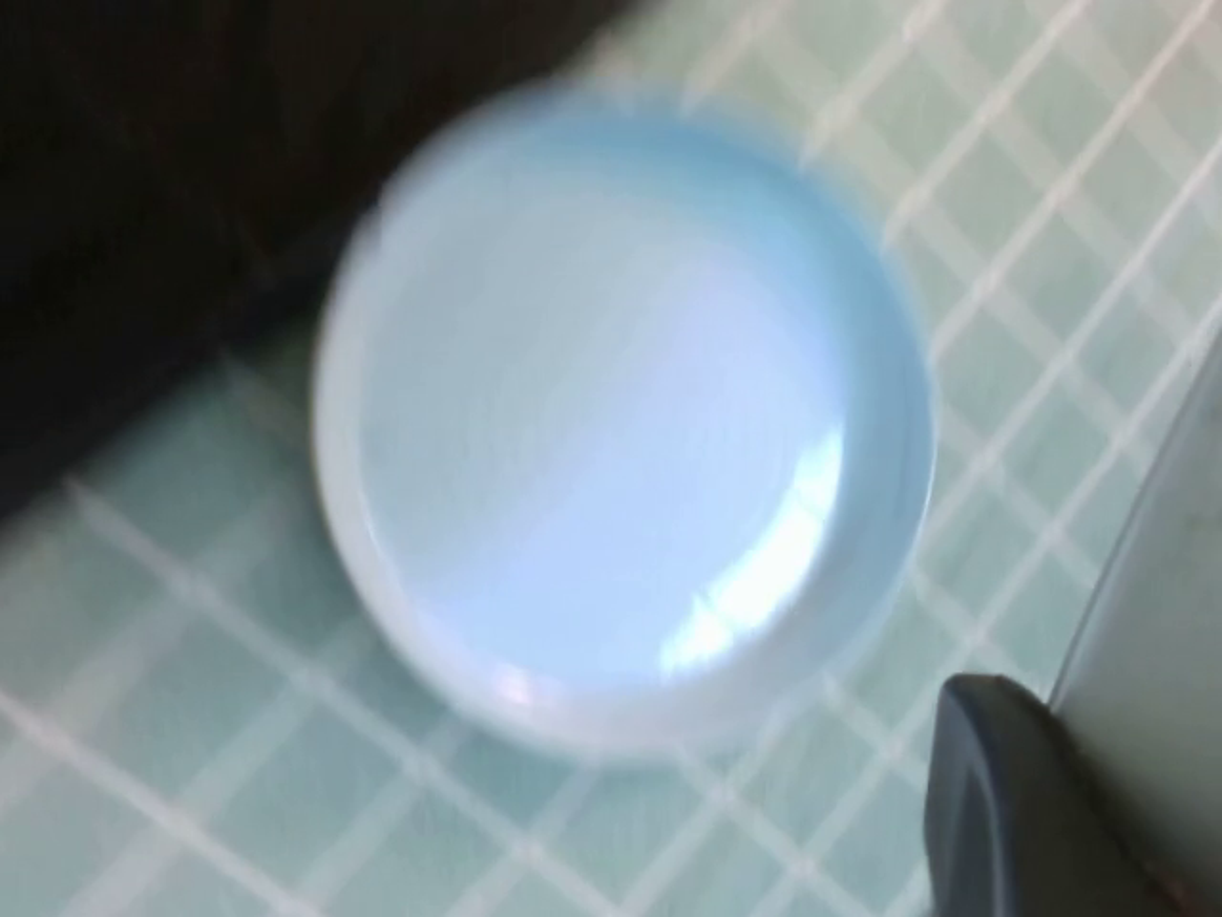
Across, is the light blue plate @ x=621, y=409 bigger than 40 cm?

no

